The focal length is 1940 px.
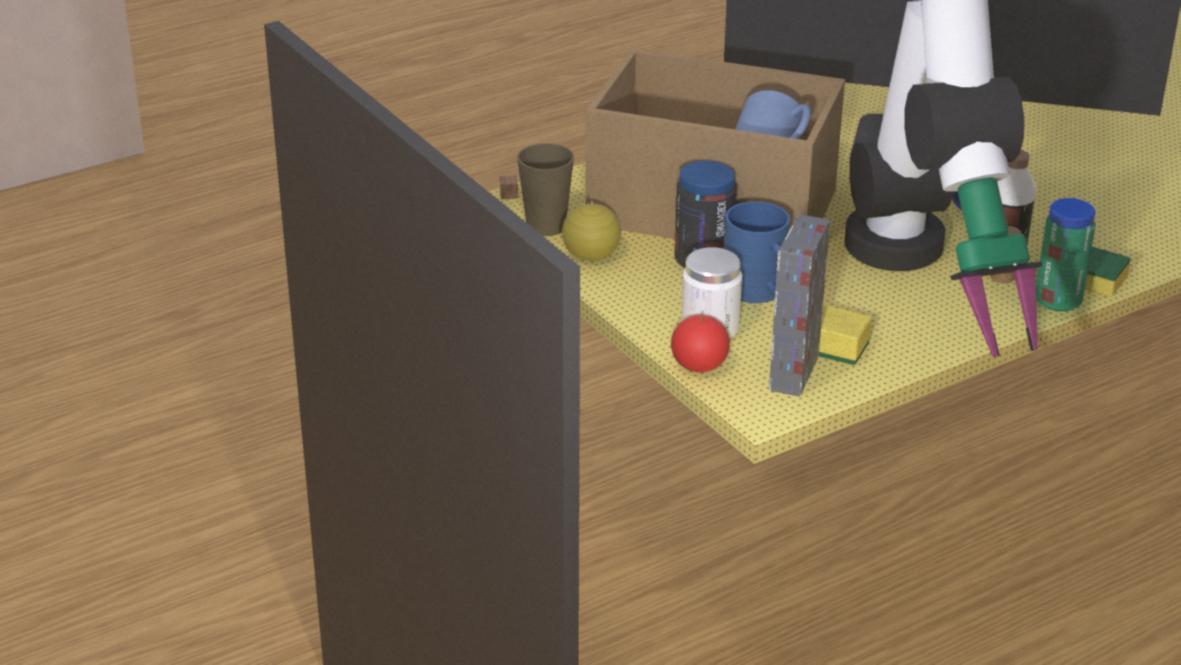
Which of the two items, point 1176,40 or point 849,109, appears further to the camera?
point 1176,40

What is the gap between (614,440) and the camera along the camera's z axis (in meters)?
3.481

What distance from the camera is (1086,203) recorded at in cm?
238.6

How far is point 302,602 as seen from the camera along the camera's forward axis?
3108 mm

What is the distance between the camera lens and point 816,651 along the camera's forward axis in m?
3.019

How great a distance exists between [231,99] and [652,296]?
95.06 inches

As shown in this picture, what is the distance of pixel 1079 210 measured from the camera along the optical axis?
7.782 feet

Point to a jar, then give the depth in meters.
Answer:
[1065,254], 2.380 meters

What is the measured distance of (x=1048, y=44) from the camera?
2.659 m

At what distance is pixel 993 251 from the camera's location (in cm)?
217.8

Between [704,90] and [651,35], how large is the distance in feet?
7.605

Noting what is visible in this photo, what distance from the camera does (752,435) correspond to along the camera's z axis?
2205mm

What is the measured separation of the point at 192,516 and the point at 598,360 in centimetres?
84.0

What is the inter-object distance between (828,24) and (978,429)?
1.070 meters

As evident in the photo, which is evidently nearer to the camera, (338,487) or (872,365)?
(872,365)

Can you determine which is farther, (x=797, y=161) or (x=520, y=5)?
(x=520, y=5)

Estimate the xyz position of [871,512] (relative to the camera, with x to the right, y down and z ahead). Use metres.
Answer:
(0.480, 0.308, 3.310)

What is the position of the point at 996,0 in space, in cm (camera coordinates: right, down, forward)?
(55.4, -45.3, 264.2)

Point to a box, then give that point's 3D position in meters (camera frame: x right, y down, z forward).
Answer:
(799, 305), at (0.237, -0.031, 2.204)
